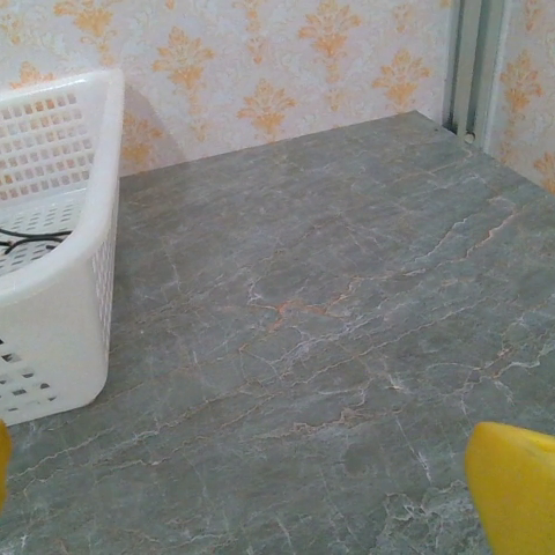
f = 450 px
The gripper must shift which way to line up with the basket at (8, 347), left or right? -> Relative to the end effector, the basket at (8, 347) falls on the left.
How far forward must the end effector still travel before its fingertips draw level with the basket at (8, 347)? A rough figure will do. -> Only counting the approach direction, the basket at (8, 347) is forward of the fingertip plane by 0.08 m.
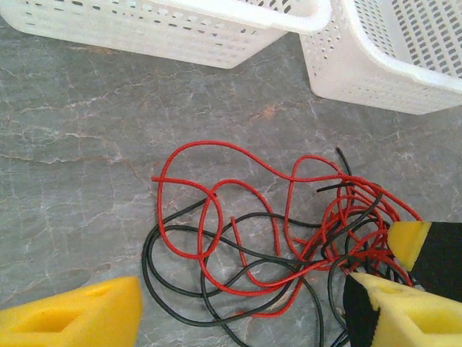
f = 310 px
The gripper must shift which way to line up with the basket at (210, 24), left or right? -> Relative to the end effector, the basket at (210, 24) falls on the left.
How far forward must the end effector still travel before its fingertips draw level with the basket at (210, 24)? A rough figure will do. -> Only counting the approach direction, the basket at (210, 24) is forward of the fingertip plane by 0.18 m.
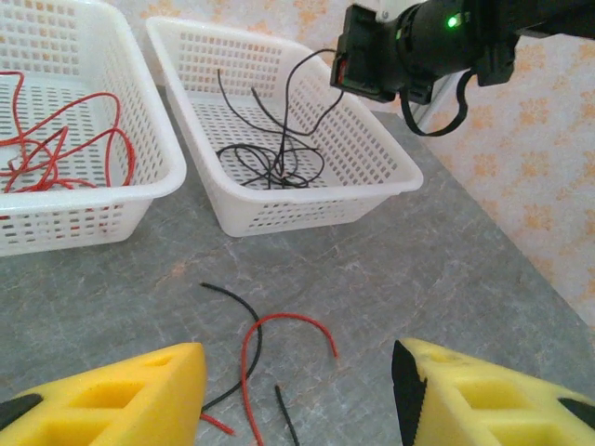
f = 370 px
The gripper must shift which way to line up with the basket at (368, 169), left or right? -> Relative to the end effector, the basket at (368, 169) falls on the right.
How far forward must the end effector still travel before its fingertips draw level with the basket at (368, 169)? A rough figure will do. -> Only counting the approach direction, the basket at (368, 169) is forward of the fingertip plane by 0.41 m.
